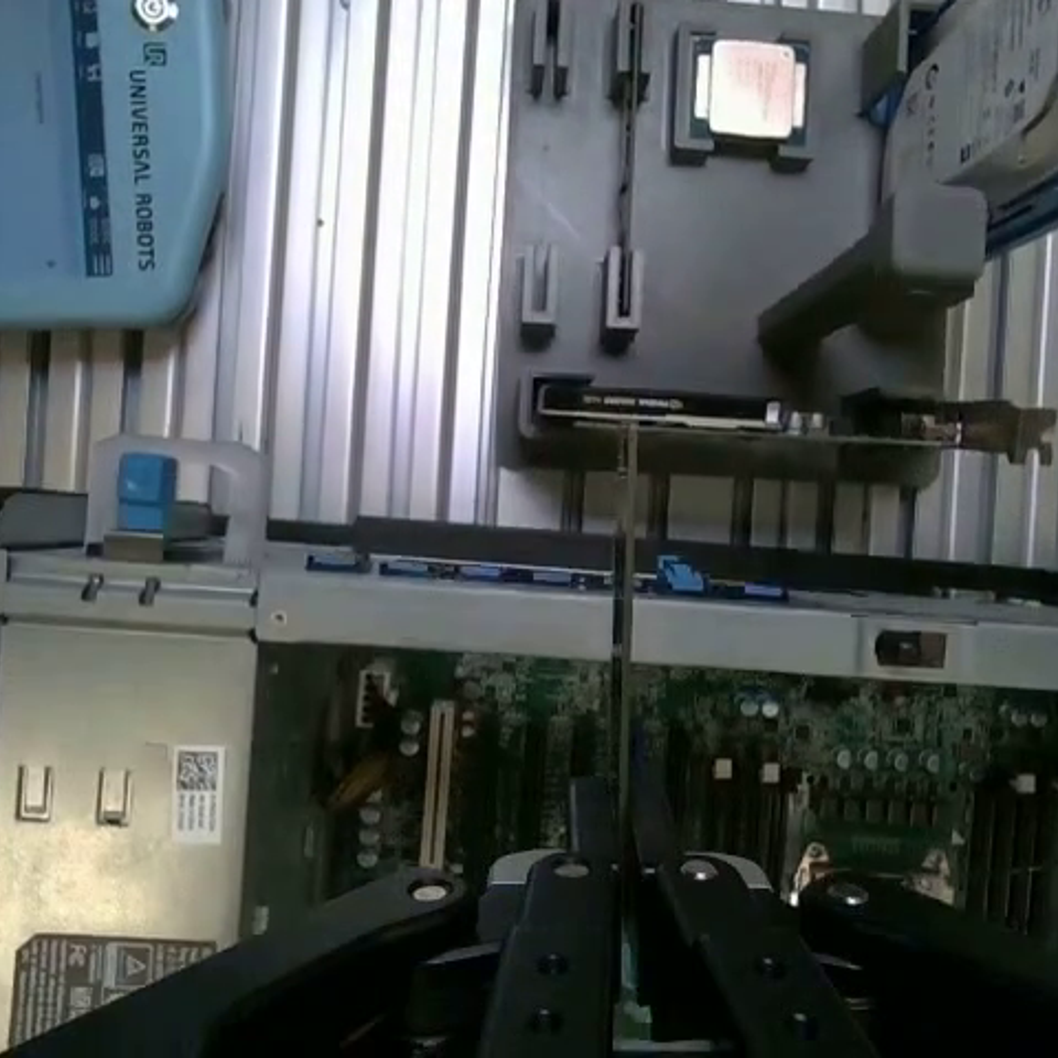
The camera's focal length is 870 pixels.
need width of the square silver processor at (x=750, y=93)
About 5.0 cm.
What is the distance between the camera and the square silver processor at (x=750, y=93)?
I'd say 38.1 cm.
